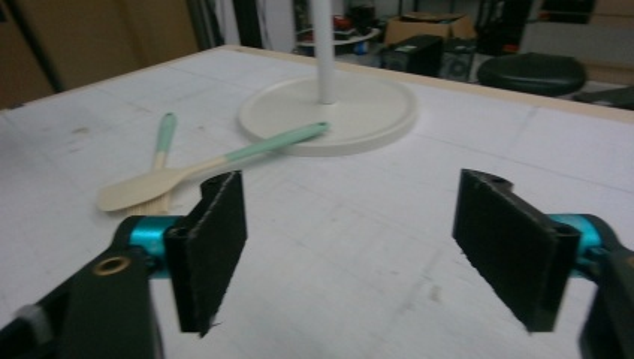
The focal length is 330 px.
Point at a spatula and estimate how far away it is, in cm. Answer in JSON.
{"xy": [144, 187], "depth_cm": 27.0}
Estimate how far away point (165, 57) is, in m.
1.88
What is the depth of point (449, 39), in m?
1.78
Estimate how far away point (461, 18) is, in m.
2.40
